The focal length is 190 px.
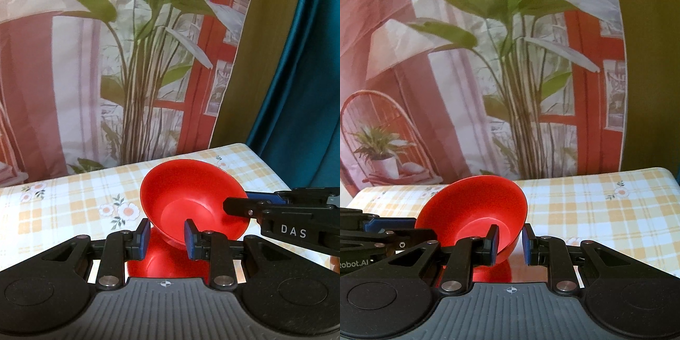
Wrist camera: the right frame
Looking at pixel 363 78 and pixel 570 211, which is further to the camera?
pixel 363 78

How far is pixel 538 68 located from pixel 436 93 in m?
0.239

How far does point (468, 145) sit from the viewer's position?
0.496m

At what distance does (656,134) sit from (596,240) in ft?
1.042

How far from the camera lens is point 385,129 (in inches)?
19.88

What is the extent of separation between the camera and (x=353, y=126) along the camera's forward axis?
520 millimetres

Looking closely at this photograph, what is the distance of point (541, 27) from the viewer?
0.286m

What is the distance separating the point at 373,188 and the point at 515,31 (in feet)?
2.118

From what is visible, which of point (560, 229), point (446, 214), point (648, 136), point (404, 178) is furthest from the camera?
point (404, 178)

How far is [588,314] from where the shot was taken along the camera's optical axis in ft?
0.134

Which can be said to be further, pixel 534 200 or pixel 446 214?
pixel 534 200

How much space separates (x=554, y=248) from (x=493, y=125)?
39.3 cm

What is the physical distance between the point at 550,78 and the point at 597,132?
0.154 m

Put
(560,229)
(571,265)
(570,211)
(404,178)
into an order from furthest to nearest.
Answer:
(404,178), (570,211), (560,229), (571,265)

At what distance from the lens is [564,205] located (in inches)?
13.79

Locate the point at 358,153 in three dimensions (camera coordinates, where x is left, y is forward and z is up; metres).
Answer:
(0.604, 0.607, 0.079)

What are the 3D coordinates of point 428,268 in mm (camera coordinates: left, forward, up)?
(32, 63, -37)

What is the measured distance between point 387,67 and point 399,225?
430 millimetres

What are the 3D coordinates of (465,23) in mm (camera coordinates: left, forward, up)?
(88, 300, 293)

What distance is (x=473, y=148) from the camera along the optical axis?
1.635 ft

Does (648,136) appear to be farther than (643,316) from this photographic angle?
Yes

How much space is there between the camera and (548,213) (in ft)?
1.130

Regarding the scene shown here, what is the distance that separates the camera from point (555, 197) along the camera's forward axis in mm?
373
